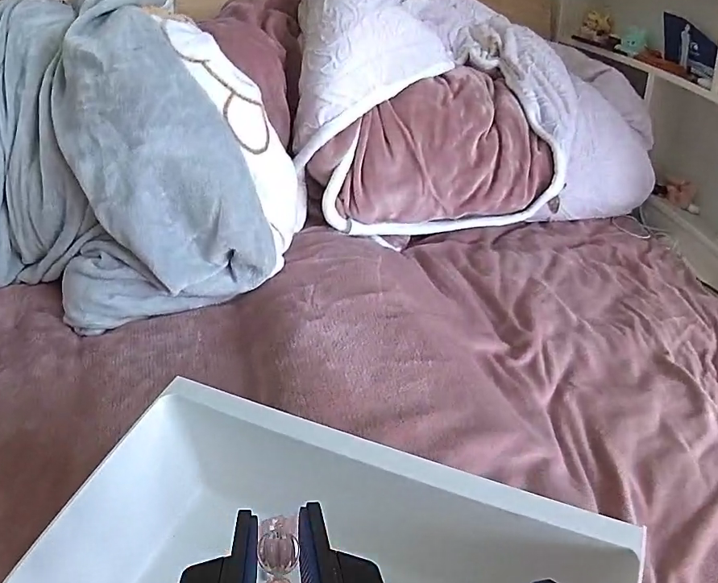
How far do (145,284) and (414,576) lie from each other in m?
0.386

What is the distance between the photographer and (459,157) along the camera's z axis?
70.3 cm

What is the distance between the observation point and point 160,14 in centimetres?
48.9

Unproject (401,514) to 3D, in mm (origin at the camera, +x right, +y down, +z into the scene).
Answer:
(26, 118, 249)

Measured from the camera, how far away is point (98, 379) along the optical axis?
1.390ft

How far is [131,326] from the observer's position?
0.489m

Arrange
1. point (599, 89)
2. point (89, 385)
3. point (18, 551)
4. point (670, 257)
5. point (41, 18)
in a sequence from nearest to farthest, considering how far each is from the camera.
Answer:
point (18, 551), point (89, 385), point (41, 18), point (670, 257), point (599, 89)

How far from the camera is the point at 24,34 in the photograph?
48.2 cm

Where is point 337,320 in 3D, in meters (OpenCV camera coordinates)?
(-0.021, 0.028, 0.477)

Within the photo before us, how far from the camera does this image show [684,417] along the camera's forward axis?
50.3cm

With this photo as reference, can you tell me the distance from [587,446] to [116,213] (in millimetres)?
523

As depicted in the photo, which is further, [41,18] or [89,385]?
[41,18]

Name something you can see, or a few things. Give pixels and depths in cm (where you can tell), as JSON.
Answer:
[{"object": "white tray", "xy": [135, 488], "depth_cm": 25.9}, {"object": "colourful beaded bracelet", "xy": [278, 552]}]

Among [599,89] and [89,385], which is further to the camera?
[599,89]

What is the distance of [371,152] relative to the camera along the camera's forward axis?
645 millimetres

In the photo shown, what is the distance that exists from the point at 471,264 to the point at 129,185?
1.571ft

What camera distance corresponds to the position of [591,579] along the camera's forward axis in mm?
207

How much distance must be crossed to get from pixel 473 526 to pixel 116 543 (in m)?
0.213
